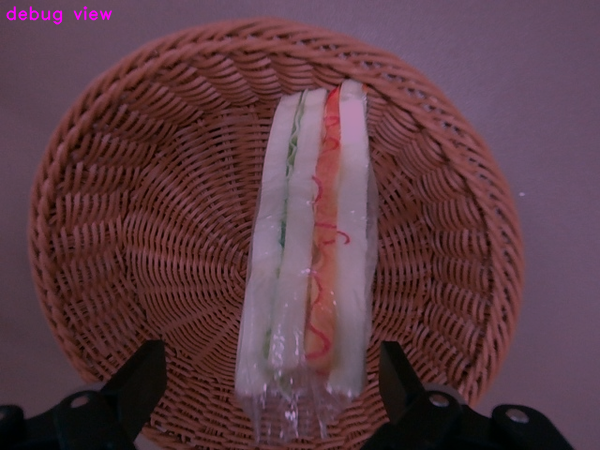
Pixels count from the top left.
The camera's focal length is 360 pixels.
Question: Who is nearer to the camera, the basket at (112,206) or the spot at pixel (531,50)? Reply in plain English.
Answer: That's the spot at pixel (531,50).

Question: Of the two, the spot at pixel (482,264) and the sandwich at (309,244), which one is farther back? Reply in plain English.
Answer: The spot at pixel (482,264), I'd say.

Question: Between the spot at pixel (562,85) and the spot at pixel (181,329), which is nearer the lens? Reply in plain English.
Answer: That would be the spot at pixel (562,85).

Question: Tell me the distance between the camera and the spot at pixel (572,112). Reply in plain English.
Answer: Close to 21.8 centimeters.

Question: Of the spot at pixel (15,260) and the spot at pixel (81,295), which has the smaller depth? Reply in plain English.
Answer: The spot at pixel (81,295), it seems.

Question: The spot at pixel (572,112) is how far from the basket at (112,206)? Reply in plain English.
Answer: That's roughly 29.7 centimeters.

